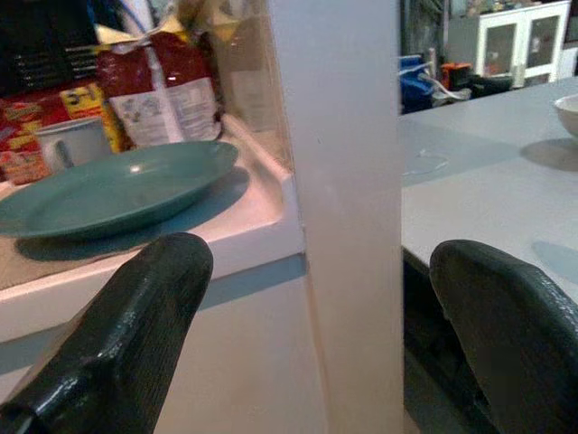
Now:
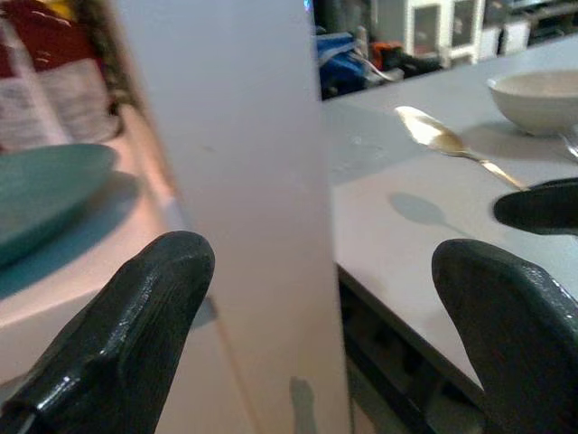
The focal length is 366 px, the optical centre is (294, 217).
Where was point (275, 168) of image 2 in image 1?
[363, 160]
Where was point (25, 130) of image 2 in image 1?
[153, 131]
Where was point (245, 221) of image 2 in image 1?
[336, 199]
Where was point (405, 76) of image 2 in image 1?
[473, 95]
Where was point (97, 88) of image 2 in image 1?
[209, 100]
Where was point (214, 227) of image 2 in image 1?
[315, 200]
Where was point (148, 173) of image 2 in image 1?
[265, 160]
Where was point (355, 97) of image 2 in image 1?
[422, 114]
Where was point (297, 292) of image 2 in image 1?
[369, 262]
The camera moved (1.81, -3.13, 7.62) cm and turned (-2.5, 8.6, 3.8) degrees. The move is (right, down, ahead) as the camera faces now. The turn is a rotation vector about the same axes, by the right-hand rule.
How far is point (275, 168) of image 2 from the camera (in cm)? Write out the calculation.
In image 1: (363, 160)
Lens distortion: small
Corrected for the turn = (363, 160) rotated by (2.5, -8.6, -3.8) degrees = (303, 142)
Disparity in x = 303 − 275 = 28 px
Pixels from centre = 303 − 294 = 9 px
Depth = (focal length × move right − pixels from centre × move ahead) / disparity = (366 × 1.81 − 9 × 7.62) / 28 = (662.46 − 68.58) / 28 = 593.88 / 28 = 21.2 cm
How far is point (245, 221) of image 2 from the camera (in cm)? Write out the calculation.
In image 1: (336, 199)
Lens distortion: small
Corrected for the turn = (336, 199) rotated by (2.5, -8.6, -3.8) degrees = (279, 182)
Disparity in y = 182 − 221 = -39 px
Pixels from centre = 182 − 217 = -35 px
Depth = (focal length × move down − pixels from centre × move ahead) / disparity = (366 × (-3.13) − (-35) × 7.62) / (-39) = (-1145.58 − (-266.7)) / (-39) = -878.88 / (-39) = 22.5 cm
